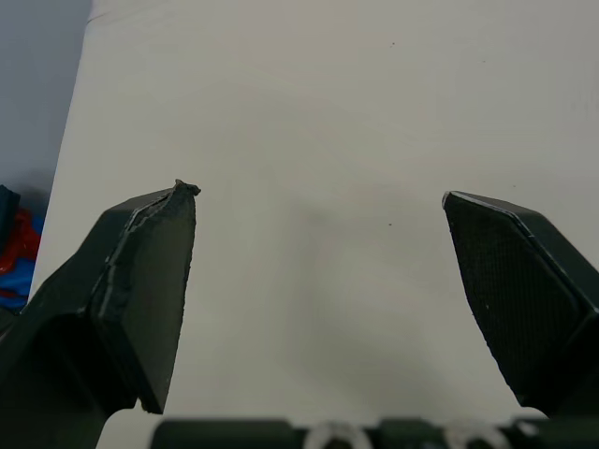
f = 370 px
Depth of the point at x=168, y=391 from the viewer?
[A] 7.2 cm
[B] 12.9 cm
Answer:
[A]
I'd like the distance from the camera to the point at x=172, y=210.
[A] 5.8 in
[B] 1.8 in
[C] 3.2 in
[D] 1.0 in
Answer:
[C]
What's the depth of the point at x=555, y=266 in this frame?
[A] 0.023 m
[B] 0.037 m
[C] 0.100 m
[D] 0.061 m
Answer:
[D]
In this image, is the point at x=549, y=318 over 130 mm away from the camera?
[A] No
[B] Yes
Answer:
[A]
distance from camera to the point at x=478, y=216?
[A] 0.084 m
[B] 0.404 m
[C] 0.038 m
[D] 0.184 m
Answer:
[A]
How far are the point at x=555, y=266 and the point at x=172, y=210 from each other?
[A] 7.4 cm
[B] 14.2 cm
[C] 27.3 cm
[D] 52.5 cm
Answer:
[A]
